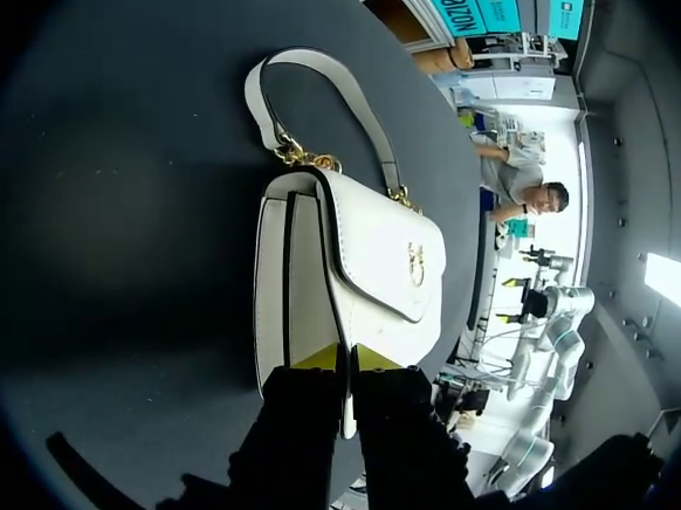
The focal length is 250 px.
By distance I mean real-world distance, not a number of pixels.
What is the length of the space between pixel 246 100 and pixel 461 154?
582 mm

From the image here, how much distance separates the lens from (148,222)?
87 millimetres

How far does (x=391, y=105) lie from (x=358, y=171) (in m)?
0.113

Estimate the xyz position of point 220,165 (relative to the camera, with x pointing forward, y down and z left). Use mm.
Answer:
(113, -47, 63)

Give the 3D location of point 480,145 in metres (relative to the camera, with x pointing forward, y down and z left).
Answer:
(1.301, -0.711, -0.895)

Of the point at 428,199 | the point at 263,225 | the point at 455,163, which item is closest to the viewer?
the point at 263,225

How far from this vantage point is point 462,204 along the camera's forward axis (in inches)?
22.15

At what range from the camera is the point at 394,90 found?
24.7 cm

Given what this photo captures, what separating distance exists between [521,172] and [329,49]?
1544mm

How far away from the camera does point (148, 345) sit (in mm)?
88

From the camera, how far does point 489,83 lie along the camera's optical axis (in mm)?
2905

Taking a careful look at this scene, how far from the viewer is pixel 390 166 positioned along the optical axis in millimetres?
234

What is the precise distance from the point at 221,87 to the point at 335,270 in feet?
0.385

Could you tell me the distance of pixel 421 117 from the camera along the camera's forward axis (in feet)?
1.038

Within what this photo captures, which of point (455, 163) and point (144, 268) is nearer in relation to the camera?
point (144, 268)

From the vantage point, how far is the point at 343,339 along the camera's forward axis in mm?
107

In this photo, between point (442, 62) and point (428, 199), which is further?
point (442, 62)

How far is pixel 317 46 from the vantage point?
145 millimetres

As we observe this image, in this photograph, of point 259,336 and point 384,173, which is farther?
point 384,173

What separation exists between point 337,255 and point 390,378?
2.15 inches

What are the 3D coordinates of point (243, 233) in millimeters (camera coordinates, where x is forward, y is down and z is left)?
(129, -12, 53)

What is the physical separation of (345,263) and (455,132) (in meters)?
0.553

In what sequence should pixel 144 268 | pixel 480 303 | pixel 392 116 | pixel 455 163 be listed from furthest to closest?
pixel 480 303, pixel 455 163, pixel 392 116, pixel 144 268
